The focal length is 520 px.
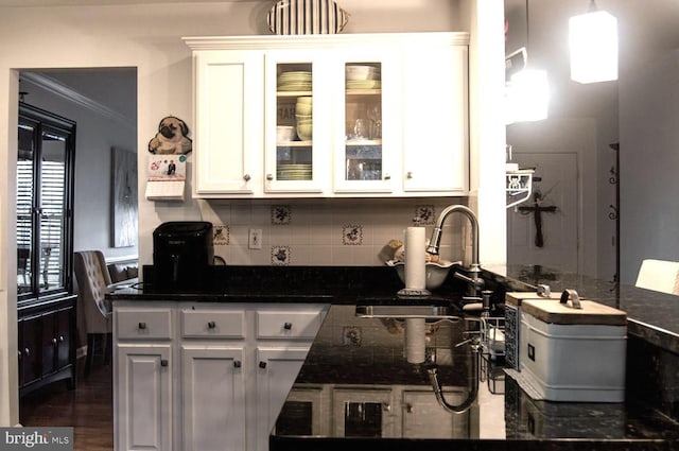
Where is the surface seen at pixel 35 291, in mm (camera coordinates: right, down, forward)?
(-2139, 463, 3664)

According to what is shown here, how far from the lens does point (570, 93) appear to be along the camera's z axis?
4898mm

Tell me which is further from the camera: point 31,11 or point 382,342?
point 31,11

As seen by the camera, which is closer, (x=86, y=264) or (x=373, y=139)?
(x=373, y=139)

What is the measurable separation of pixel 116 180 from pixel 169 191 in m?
2.94

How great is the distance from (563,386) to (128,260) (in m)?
5.55

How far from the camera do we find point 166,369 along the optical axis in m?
2.45

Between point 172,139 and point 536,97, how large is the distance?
1.95 metres

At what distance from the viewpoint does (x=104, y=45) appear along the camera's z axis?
3023 mm

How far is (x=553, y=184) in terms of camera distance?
559 cm

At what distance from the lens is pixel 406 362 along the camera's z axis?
1.21 metres

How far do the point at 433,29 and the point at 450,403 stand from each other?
8.17ft

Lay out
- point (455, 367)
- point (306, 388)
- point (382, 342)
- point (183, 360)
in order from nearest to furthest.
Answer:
1. point (306, 388)
2. point (455, 367)
3. point (382, 342)
4. point (183, 360)

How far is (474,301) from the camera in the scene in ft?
6.64

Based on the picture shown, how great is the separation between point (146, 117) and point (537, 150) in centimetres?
414

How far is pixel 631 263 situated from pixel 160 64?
4341 millimetres

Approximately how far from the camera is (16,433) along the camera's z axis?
8.95 feet

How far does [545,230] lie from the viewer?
554 centimetres

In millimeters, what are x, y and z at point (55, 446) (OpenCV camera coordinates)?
(-1442, 1121, 2646)

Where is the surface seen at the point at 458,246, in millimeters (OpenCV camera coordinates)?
(674, 120, 2939)

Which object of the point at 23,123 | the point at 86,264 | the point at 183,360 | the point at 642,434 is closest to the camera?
the point at 642,434

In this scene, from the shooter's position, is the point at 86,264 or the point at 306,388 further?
the point at 86,264

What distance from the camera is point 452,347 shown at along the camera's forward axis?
4.55ft
